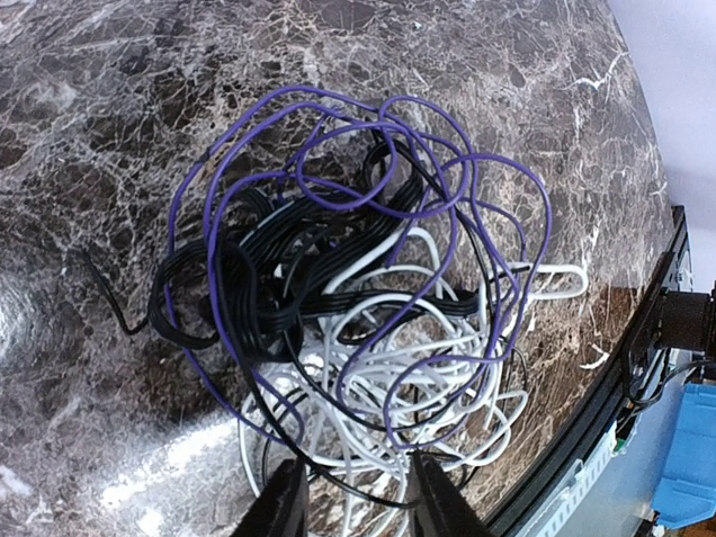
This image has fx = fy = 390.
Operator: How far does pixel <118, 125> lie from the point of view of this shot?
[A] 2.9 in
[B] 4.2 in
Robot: B
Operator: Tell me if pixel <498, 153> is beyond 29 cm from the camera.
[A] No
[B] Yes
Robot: A
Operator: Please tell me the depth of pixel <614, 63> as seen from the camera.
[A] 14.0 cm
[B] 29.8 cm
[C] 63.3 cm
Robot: B
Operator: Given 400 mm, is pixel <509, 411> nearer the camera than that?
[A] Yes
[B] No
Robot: A
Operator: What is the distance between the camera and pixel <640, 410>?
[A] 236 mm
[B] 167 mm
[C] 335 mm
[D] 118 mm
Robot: C
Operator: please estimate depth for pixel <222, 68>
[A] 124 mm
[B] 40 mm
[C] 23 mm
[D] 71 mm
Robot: A
